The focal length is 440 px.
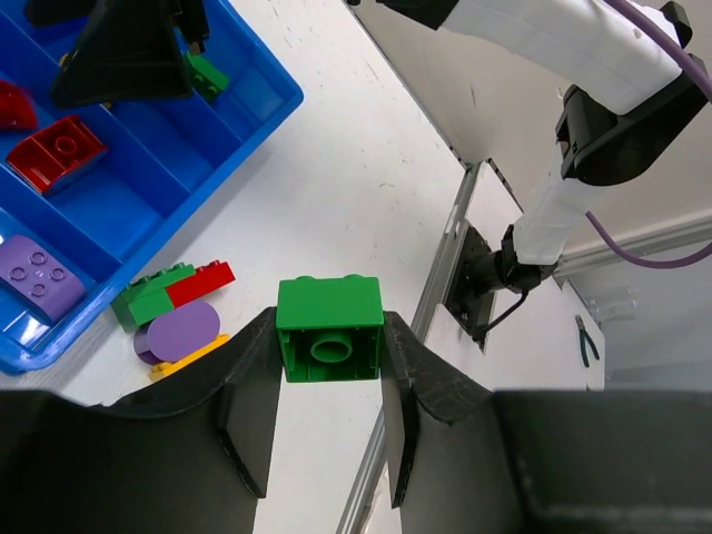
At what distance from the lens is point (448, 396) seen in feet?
0.25

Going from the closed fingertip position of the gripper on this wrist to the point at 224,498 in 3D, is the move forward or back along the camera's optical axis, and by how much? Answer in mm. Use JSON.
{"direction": "back", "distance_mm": 71}

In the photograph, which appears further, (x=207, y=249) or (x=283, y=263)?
(x=283, y=263)

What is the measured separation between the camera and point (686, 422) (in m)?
0.03

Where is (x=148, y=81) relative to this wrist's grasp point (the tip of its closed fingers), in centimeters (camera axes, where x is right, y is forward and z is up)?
(-11.4, 11.0, 13.0)

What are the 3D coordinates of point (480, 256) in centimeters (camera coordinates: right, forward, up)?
(21.9, 72.2, 2.5)

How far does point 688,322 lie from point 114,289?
1.30 m

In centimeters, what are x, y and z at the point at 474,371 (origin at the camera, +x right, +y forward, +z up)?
(19.6, 67.3, -15.4)

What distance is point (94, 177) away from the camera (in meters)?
0.36

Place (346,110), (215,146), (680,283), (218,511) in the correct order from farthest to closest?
(680,283) → (346,110) → (215,146) → (218,511)

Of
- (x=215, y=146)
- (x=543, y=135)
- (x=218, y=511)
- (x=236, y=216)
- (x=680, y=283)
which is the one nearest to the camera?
(x=218, y=511)

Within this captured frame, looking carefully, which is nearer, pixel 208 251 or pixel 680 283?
pixel 208 251

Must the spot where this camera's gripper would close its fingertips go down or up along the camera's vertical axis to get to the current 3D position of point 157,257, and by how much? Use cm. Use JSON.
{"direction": "up", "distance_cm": 2.9}

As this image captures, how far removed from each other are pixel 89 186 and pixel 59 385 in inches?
6.25

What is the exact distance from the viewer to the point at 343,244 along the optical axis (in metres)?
0.55

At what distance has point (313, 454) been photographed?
0.44 meters

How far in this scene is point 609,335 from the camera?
1.20m

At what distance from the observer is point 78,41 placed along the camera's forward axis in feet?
0.76

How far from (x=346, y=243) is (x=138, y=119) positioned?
0.27 meters

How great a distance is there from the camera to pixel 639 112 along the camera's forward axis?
0.35 m

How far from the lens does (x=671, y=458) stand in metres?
0.03

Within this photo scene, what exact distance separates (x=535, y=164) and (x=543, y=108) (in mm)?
118

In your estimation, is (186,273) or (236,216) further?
(236,216)

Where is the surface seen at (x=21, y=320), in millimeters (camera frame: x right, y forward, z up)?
(-228, 302, -35)

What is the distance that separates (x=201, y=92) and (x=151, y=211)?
0.471ft

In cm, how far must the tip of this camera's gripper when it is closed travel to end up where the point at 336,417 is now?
35.4

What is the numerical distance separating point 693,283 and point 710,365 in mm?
358
